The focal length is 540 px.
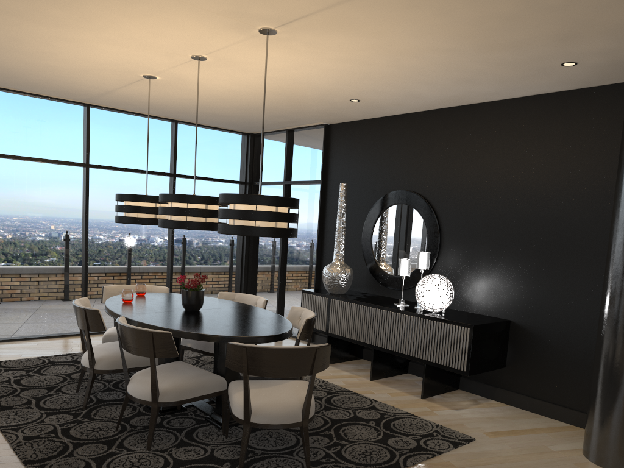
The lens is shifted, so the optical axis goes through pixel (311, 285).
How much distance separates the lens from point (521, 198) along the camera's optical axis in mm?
4739

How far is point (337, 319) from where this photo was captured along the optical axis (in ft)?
18.6

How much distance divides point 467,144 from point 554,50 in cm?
163

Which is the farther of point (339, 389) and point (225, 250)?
point (225, 250)

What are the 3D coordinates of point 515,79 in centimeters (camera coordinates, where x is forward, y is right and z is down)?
(421, 160, -161)

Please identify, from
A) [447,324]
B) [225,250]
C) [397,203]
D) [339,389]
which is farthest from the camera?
[225,250]

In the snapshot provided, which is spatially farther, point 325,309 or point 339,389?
point 325,309

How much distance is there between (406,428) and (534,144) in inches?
104

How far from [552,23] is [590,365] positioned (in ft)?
8.67

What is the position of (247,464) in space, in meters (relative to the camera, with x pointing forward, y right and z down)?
(3.35, -0.40, 1.11)

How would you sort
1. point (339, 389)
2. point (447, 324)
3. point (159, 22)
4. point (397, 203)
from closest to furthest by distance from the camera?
point (159, 22) < point (447, 324) < point (339, 389) < point (397, 203)

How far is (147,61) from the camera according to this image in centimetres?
434

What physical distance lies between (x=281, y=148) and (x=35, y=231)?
10.6 feet

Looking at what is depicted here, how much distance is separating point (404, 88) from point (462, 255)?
1.65 m

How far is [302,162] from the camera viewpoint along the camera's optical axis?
6960mm

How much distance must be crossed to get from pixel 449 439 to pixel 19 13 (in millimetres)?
4089

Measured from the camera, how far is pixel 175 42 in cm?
382

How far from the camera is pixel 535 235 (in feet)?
15.3

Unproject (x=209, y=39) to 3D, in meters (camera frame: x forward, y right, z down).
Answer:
(3.71, -0.71, -1.70)

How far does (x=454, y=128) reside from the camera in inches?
206

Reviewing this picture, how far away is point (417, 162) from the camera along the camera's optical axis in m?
5.59

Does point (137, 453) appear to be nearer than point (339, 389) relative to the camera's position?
Yes

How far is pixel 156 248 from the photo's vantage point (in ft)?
23.1
